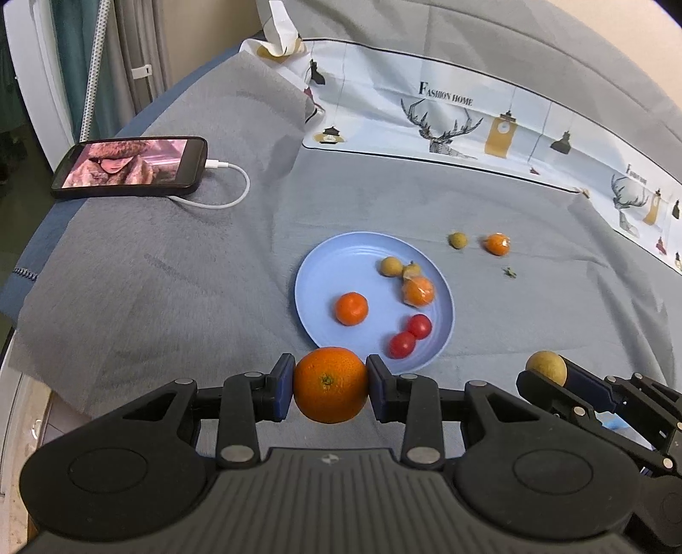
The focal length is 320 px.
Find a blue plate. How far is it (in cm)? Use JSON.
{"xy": [341, 260], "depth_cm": 41.0}
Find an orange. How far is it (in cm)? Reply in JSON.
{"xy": [330, 384], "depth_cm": 12.4}
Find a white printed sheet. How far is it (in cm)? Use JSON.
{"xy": [448, 124], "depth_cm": 59.9}
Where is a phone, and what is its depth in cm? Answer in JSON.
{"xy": [132, 167], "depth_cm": 23.6}
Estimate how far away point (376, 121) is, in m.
0.610
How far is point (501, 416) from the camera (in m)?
0.079
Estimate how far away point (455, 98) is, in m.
0.551
